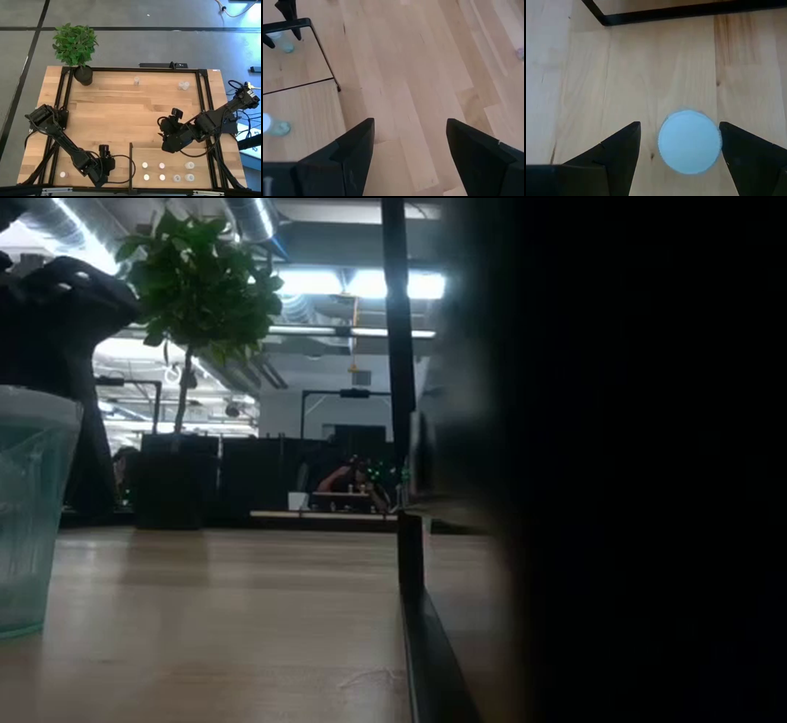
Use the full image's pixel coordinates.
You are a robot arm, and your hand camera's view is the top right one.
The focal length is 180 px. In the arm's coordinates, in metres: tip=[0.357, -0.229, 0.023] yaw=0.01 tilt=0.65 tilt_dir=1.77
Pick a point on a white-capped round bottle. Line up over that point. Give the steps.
White-capped round bottle: at (689, 142)
Going straight down, the gripper lands at: (680, 130)
Error right in the image: about 0.006 m
Error up in the image: about -0.009 m
Image right, in the arm's axes = (cos(yaw), sin(yaw)) = (cos(0.01), sin(0.01)) = (1.000, 0.010)
Image up, in the arm's axes = (-sin(yaw), cos(yaw)) = (-0.010, 1.000)
Move = error right * image right + error up * image up = 0.006 * (1.000, 0.010) + (-0.009) * (-0.010, 1.000) = (0.006, -0.009) m
Goal = tip + move = (0.357, -0.229) + (0.006, -0.009) = (0.363, -0.238) m
Distance to move = sqrt(0.006^2 + (-0.009)^2) = 0.011 m
Lined up already (within 0.02 m)? 0.011 < 0.02, so yes
